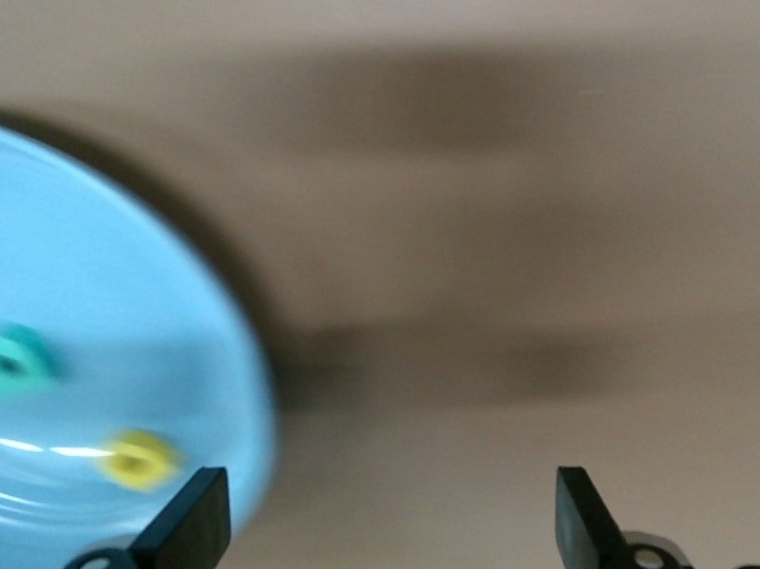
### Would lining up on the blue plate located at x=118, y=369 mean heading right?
Nope

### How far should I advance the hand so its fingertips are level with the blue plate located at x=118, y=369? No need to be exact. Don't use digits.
Four centimetres

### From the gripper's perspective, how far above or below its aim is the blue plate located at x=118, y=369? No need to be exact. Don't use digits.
Two centimetres up

